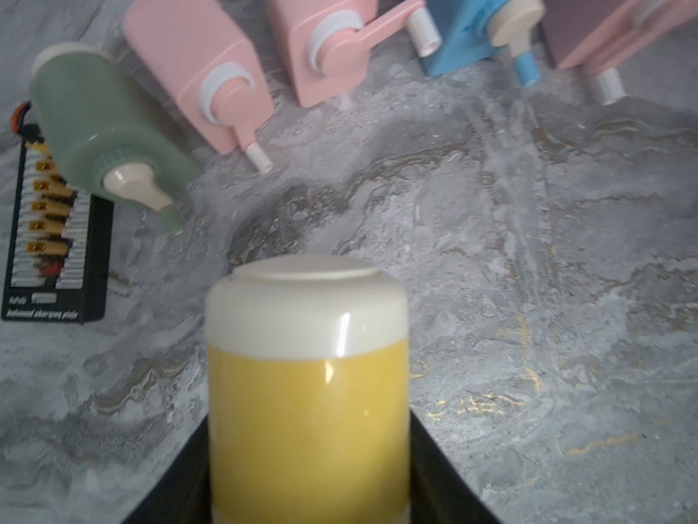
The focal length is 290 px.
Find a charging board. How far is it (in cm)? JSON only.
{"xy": [54, 236], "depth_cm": 22.1}
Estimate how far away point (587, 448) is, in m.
0.190
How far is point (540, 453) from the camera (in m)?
0.192
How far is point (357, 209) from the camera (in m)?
0.219
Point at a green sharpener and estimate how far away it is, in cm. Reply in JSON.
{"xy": [104, 132], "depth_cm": 15.3}
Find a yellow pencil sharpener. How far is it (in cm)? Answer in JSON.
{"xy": [308, 385], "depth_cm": 5.9}
